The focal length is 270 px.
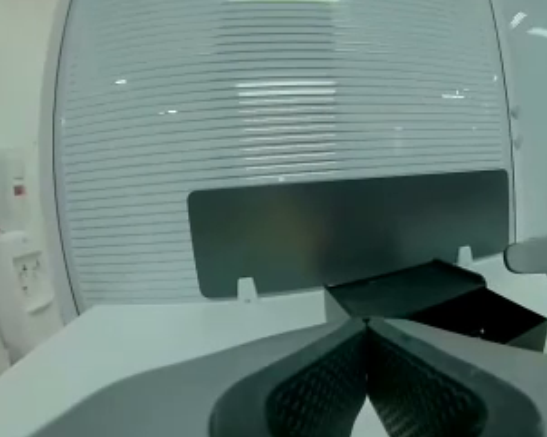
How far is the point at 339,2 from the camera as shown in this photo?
1.821 feet

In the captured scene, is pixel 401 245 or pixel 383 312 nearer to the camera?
pixel 383 312

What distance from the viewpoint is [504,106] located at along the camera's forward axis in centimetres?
54.8

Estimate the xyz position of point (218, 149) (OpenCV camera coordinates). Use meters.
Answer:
(-0.129, -0.153, 0.627)

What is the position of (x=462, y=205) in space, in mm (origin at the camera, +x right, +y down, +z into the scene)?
(463, -22, 566)

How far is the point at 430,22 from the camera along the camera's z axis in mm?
538

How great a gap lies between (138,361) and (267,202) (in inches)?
14.89

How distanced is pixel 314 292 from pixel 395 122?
455mm

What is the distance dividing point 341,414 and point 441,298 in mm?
356

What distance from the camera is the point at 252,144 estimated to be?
622 mm

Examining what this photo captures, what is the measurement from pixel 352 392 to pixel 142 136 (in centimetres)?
68.3

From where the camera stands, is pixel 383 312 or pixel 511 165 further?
pixel 511 165

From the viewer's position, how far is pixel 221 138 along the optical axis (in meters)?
0.624

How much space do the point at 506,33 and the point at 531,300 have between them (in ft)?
2.555

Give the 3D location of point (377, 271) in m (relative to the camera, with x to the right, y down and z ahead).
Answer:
(0.236, 0.128, 0.604)

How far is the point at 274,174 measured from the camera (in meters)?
0.628

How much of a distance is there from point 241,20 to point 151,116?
312 millimetres

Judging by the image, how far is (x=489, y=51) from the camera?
52.6 centimetres

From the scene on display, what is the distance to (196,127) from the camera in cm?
62.3

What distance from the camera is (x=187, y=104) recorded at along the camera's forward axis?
2.022ft

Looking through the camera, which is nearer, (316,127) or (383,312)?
(383,312)
